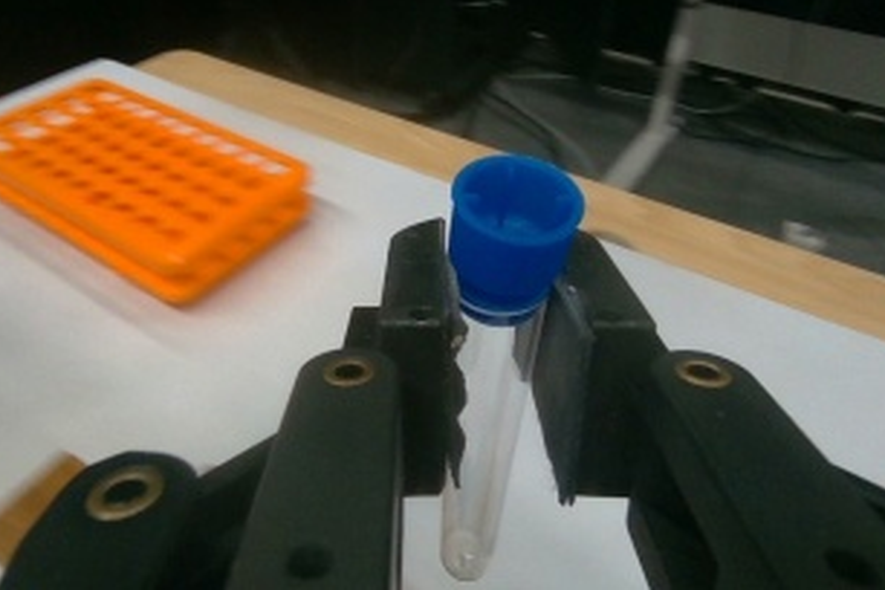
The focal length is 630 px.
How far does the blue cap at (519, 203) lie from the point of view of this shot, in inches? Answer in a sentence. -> The camera is separated from the blue cap at (519, 203) by 3 in.
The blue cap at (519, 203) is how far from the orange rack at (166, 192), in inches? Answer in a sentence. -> The distance separating the orange rack at (166, 192) and the blue cap at (519, 203) is roughly 15 in.
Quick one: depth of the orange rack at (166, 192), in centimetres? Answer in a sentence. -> Along the camera's viewing axis, the orange rack at (166, 192) is 40 cm out.
